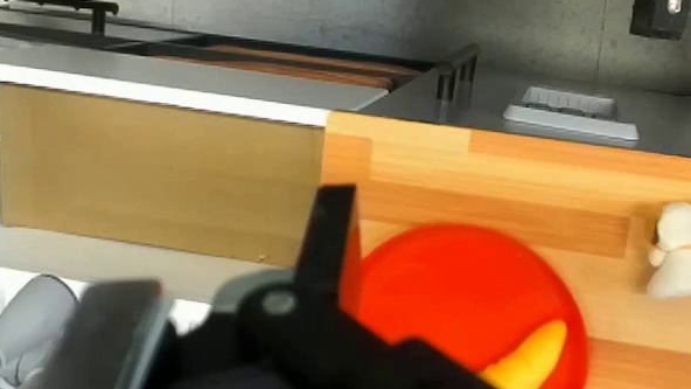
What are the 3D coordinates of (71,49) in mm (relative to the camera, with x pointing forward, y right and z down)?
(887, -271, -147)

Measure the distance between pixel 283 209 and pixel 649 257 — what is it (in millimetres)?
318

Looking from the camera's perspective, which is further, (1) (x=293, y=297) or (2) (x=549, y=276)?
(2) (x=549, y=276)

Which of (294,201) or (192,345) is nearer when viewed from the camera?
(192,345)

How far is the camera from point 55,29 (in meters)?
1.21

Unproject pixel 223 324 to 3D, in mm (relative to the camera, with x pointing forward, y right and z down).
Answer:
(120, -16, 17)

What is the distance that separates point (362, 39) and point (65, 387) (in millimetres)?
1117

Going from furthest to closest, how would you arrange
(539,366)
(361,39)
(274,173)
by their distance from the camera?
(361,39), (274,173), (539,366)

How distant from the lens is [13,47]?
87.7 centimetres

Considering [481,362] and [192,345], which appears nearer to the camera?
[192,345]

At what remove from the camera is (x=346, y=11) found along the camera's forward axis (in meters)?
1.19

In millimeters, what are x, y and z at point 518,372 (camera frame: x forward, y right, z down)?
(595, 121, 123)

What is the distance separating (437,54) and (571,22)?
18.8cm

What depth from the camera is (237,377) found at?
4.53 inches

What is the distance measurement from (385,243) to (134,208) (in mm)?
274

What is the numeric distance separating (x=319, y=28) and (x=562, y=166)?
686mm

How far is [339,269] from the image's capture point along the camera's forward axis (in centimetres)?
12.8

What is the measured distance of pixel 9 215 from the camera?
84.0 centimetres

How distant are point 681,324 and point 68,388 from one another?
550mm

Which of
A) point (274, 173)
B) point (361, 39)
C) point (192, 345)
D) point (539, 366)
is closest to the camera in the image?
point (192, 345)

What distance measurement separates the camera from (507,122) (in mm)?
649

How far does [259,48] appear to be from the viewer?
3.987 feet

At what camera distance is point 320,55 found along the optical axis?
119.9cm
